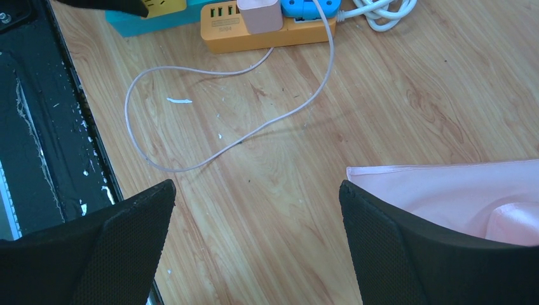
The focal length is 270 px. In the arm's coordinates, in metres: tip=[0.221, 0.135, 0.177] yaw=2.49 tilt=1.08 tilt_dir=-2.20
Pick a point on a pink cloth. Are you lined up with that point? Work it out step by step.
Pink cloth: at (478, 198)
Spot straight below the gripper: (269, 198)
Gap right in the picture: about 0.220 m
Gap up in the picture: about -0.001 m
Picture right, in the arm's axes = (cos(yaw), sin(yaw)) = (cos(2.49), sin(2.49)) = (-0.795, 0.606)
Picture up, in the arm's axes = (-sin(yaw), cos(yaw)) = (-0.606, -0.795)
Move = gap right * picture right + gap up * picture up = 0.220 * (-0.795, 0.606) + (-0.001) * (-0.606, -0.795) = (-0.174, 0.134) m
Goal = tip + move = (0.221, 0.135) + (-0.174, 0.134) = (0.047, 0.269) m
Distance to move = sqrt((-0.174)^2 + 0.134^2) = 0.220 m
Lined up (within 0.02 m)? 0.220 >= 0.02, so no
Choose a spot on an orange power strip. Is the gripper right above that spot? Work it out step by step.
Orange power strip: at (227, 37)
Spot straight below the gripper: (269, 198)
Gap right in the picture: about -0.049 m
Gap up in the picture: about 0.186 m
Picture right, in the arm's axes = (cos(yaw), sin(yaw)) = (cos(2.49), sin(2.49)) = (-0.795, 0.606)
Picture up, in the arm's axes = (-sin(yaw), cos(yaw)) = (-0.606, -0.795)
Move = gap right * picture right + gap up * picture up = -0.049 * (-0.795, 0.606) + 0.186 * (-0.606, -0.795) = (-0.074, -0.178) m
Goal = tip + move = (0.221, 0.135) + (-0.074, -0.178) = (0.147, -0.043) m
Distance to move = sqrt((-0.074)^2 + (-0.178)^2) = 0.193 m
Lined up (within 0.02 m)? 0.193 >= 0.02, so no
